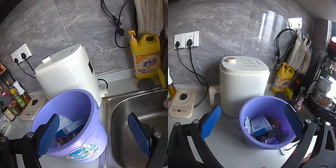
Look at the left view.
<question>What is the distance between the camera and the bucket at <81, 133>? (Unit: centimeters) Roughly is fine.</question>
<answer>17 cm</answer>
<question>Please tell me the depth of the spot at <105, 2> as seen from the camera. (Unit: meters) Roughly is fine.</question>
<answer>0.34 m</answer>
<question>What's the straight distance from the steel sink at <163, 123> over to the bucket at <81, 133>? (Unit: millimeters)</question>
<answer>447 mm</answer>
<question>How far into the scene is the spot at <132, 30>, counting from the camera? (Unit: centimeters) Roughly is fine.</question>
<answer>35 cm</answer>
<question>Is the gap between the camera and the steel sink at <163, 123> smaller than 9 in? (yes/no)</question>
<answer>No</answer>
